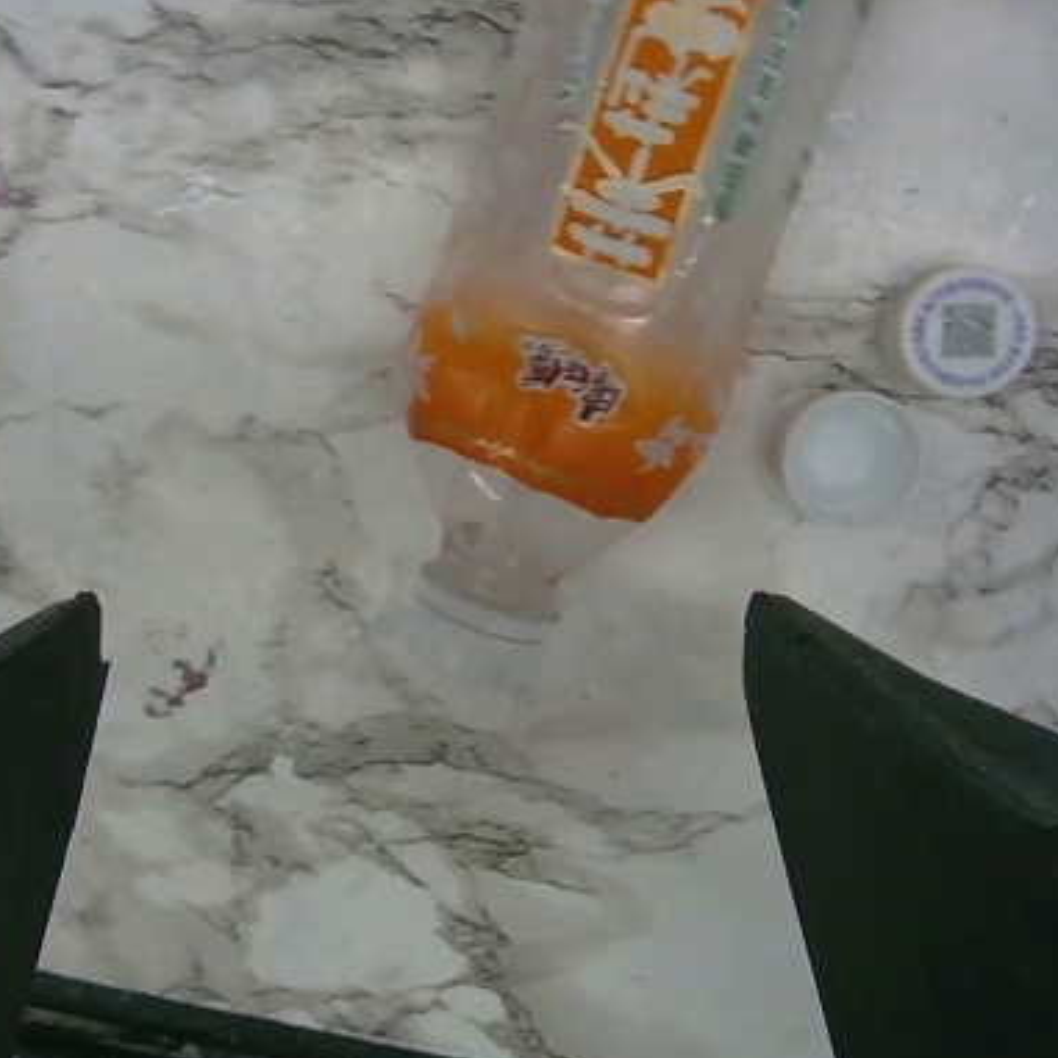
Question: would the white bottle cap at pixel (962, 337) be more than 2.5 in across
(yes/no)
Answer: No

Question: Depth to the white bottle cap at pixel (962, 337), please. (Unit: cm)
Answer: 23.6 cm

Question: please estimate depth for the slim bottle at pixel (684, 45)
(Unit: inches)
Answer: 7.4 in

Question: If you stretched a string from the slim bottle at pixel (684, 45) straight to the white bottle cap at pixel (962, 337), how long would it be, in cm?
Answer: 9.6 cm

